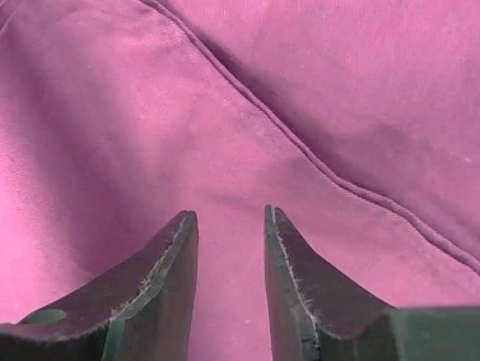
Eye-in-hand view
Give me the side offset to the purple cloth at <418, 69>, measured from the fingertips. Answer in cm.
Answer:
I'd say 6.6 cm right.
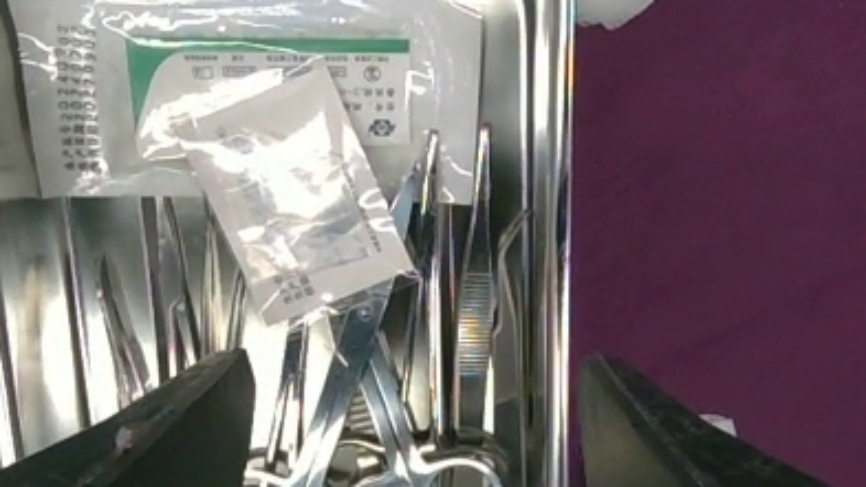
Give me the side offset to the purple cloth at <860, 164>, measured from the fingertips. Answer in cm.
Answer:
I'd say 13.3 cm right.
